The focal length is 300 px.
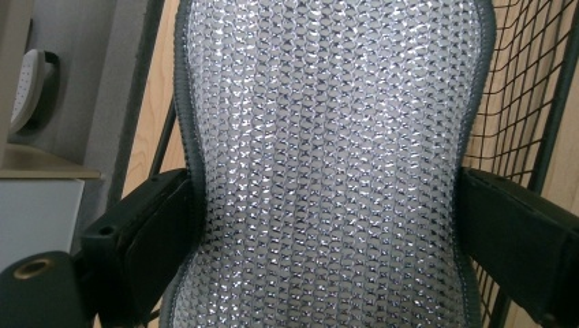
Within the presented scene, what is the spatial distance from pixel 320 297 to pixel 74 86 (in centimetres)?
157.6

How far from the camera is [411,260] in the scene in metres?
0.084

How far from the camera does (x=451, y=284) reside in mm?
85

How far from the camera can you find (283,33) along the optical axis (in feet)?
0.258

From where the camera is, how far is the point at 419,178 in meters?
0.082

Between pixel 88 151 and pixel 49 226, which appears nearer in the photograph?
pixel 49 226

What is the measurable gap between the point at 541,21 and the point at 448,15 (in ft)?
0.476

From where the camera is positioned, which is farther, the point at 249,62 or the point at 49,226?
the point at 49,226

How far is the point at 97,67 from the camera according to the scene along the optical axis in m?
1.219

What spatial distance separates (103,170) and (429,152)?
135.2 centimetres

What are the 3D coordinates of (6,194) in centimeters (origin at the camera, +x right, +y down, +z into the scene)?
(-92.8, 10.0, 96.3)

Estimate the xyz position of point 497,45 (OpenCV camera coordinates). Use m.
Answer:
(0.127, -0.072, 0.180)

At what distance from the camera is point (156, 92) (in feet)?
0.994

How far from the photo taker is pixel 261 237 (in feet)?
0.272

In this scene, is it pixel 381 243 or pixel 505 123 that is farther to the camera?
pixel 505 123

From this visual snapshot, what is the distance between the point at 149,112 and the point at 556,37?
32.9 centimetres

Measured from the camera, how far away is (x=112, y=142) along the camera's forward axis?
1164mm
